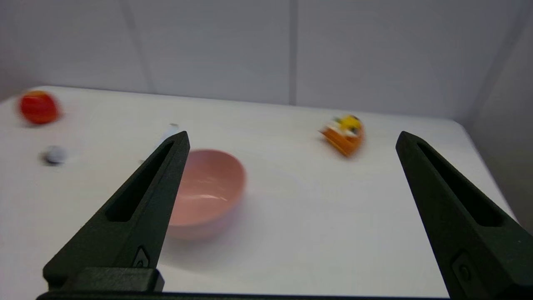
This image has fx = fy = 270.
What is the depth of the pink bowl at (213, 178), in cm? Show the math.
Actual size ≈ 13.0 cm
Edge pixels: (196, 239), (221, 152)
Size in the image = sqrt((221 - 196)^2 + (239 - 152)^2) = 91 px
Depth = focal length * actual size / size in the image = 270 * 13.0 / 91 = 38.6 cm
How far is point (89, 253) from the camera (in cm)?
6.7
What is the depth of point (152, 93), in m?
0.760
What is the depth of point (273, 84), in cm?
64.6
